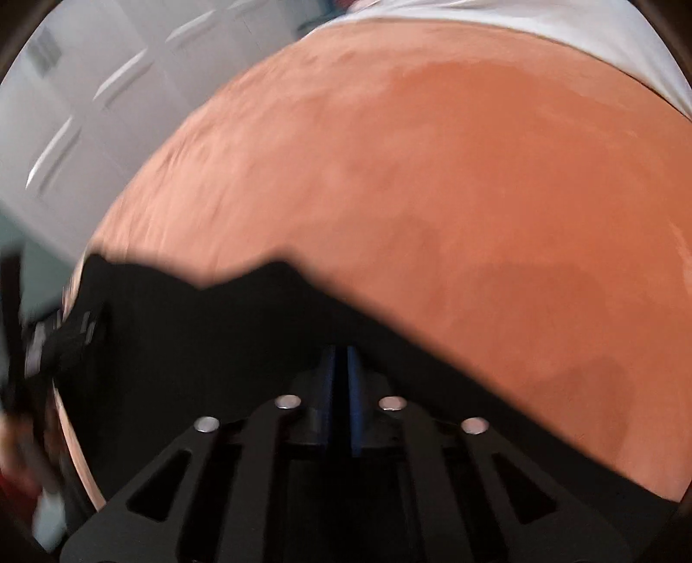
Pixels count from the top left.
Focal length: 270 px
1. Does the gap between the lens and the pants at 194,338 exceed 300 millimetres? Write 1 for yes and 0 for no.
0
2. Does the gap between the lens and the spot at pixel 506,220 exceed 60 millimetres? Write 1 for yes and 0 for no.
1
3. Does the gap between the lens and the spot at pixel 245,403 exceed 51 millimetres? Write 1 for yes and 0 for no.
1
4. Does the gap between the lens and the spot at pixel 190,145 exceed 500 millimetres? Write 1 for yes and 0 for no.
0
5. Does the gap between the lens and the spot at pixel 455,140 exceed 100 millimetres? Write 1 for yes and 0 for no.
1
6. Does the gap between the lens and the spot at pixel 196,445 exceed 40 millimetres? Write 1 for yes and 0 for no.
1
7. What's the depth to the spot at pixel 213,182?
About 233 millimetres.
